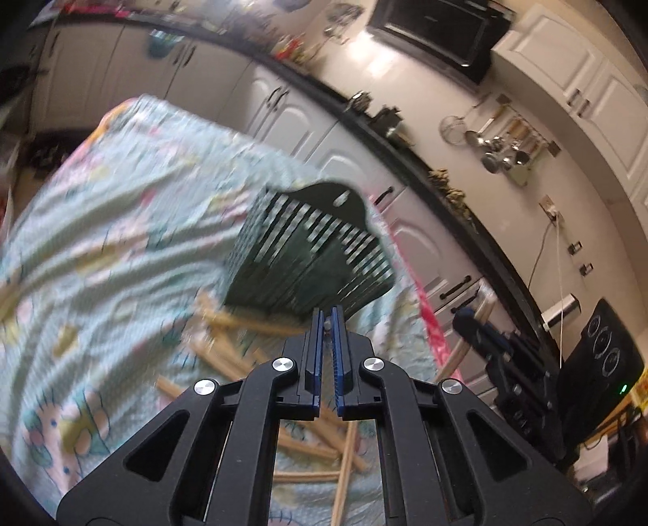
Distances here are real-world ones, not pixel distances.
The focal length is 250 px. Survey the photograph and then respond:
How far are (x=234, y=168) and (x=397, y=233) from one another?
0.576 meters

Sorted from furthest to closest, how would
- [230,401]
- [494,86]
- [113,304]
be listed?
[494,86]
[113,304]
[230,401]

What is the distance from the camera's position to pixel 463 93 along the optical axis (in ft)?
3.230

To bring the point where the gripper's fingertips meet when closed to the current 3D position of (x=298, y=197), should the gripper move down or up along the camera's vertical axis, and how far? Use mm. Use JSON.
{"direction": "up", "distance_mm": 99}

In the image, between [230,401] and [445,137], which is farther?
[445,137]

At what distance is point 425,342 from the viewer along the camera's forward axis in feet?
1.527

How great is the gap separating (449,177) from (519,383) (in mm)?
1276

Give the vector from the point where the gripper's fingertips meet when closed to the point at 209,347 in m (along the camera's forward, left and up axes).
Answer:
(0.084, 0.110, -0.052)

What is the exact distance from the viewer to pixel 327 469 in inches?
7.58

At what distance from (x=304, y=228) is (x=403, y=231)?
603mm

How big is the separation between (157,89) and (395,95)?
4.454 ft

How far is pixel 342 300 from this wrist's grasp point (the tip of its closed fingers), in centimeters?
17.4

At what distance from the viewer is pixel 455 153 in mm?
1101

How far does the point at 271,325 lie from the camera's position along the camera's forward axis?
0.912 ft

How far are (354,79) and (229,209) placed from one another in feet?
4.959

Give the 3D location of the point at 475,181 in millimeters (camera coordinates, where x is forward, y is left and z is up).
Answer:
(1074, -780, 391)

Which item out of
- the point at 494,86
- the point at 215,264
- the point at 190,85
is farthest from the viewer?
the point at 190,85

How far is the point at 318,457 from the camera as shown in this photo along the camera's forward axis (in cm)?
20.0

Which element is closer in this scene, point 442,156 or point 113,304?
point 113,304

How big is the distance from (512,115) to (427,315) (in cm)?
119.2

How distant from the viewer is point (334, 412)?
0.819 ft

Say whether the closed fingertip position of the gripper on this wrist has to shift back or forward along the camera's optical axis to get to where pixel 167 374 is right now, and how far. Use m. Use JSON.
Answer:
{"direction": "forward", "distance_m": 0.043}

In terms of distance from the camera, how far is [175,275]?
9.53 inches

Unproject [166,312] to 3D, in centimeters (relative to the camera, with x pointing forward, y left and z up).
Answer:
(21.0, 15.7, -5.4)

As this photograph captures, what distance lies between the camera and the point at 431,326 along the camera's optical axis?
523 mm

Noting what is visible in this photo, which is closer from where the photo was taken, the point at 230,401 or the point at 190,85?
the point at 230,401

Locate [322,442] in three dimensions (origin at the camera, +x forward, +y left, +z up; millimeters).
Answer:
(216, 1, -198)
